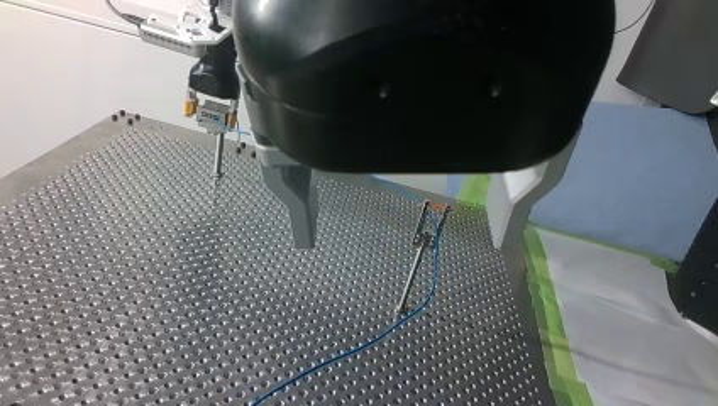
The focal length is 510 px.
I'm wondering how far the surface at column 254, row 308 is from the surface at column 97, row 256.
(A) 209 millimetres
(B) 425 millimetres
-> A
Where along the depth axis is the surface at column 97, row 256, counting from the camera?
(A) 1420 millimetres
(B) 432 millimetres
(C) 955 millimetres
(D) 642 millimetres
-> D
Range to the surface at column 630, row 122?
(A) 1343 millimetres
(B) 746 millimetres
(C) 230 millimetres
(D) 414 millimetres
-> A
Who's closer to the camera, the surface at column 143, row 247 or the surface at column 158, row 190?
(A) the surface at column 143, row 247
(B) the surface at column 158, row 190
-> A
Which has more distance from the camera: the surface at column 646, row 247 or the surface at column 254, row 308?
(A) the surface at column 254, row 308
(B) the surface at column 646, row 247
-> B
